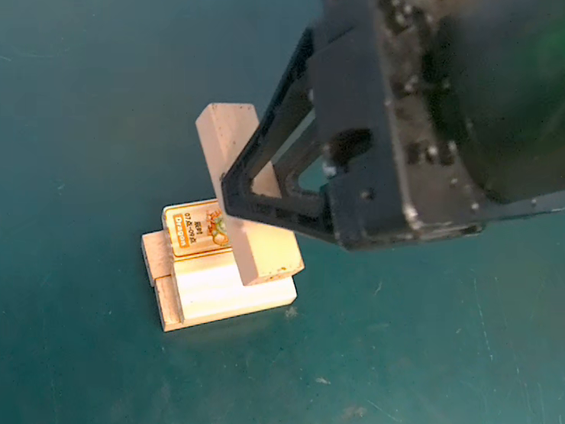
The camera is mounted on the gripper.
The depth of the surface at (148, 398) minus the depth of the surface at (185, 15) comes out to -105 mm.
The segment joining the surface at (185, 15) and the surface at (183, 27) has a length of 9 mm.
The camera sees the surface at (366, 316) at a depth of 307 mm.
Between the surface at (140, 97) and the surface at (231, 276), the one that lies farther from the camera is the surface at (140, 97).
